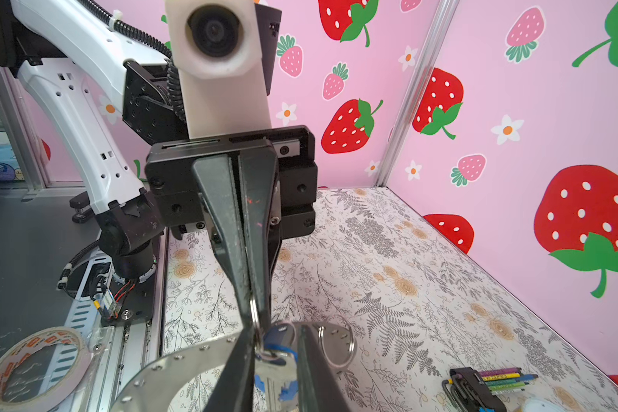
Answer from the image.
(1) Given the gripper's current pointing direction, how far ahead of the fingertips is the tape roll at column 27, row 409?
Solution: 9.1 cm
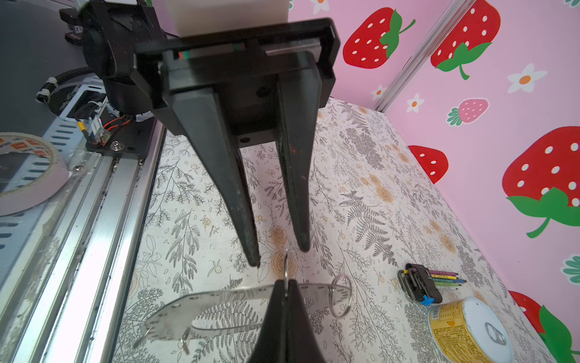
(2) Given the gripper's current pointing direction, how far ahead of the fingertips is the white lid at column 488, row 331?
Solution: 9.7 cm
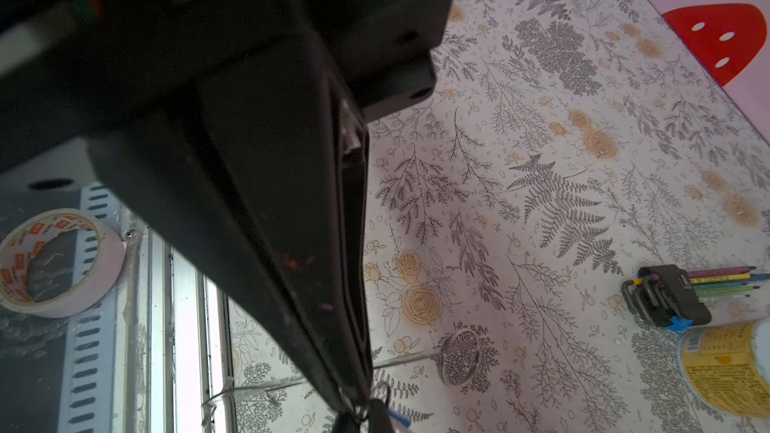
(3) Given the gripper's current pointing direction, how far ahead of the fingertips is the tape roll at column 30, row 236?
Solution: 19.6 cm
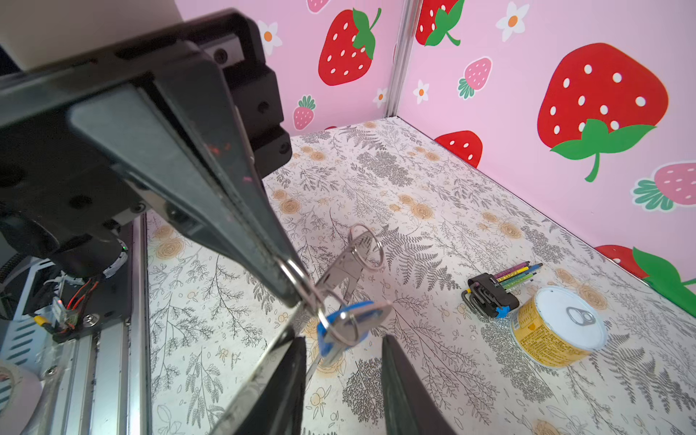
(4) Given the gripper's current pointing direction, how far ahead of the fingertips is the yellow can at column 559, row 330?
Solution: 13.0 cm
